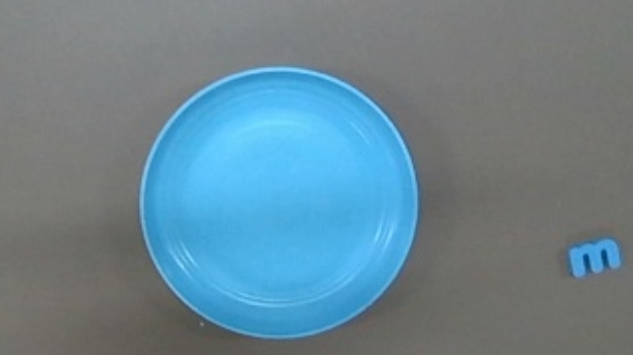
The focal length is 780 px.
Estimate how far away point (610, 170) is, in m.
0.572
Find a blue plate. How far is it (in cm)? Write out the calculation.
Location: (280, 180)
Edges: (140, 203), (416, 203)
Apparent size = 416 - 140 = 276 px
Physical size ≈ 19.7 cm
Distance = focal length · physical size / apparent size = 780 · 19.7 / 276 = 55.7 cm
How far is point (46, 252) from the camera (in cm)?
58.3
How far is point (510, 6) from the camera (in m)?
0.551
